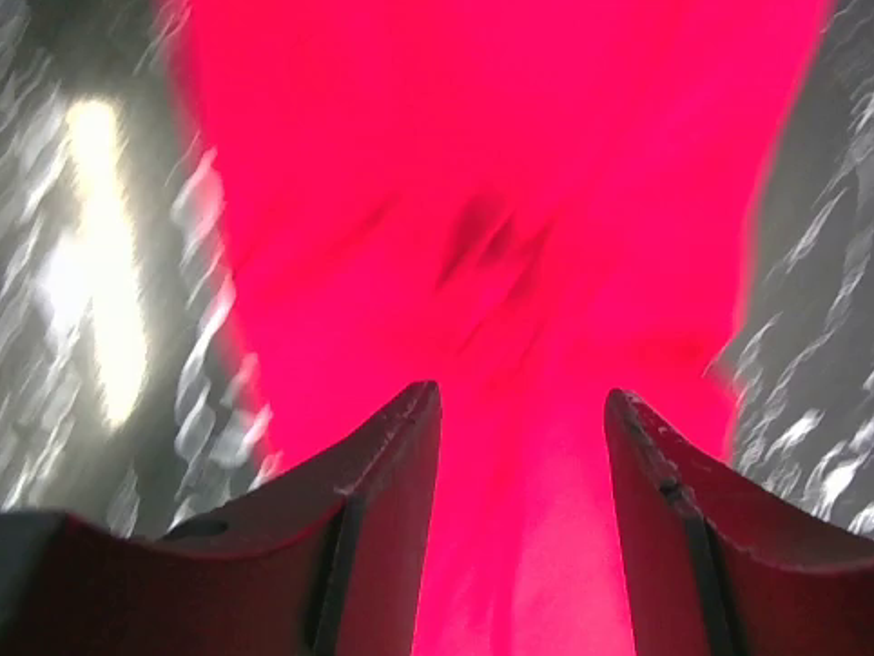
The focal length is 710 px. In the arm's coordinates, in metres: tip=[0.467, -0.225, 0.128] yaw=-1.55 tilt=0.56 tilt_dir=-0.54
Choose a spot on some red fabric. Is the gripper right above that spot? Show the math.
Red fabric: at (490, 95)
Spot straight below the gripper: (427, 248)
Gap right in the picture ≈ 0.022 m
Gap up in the picture ≈ 0.051 m
Picture right, in the arm's axes = (cos(yaw), sin(yaw)) = (cos(-1.55), sin(-1.55)) = (0.021, -1.000)
Picture up, in the arm's axes = (-sin(yaw), cos(yaw)) = (1.000, 0.021)
Move = gap right · picture right + gap up · picture up = 0.022 · (0.021, -1.000) + 0.051 · (1.000, 0.021) = (0.051, -0.021) m
New position = tip + move = (0.467, -0.225) + (0.051, -0.021) = (0.518, -0.246) m
Distance to move = √(0.051² + (-0.021)²) = 0.055 m
Lined up (within 0.02 m)? 0.055 ≥ 0.02, so no
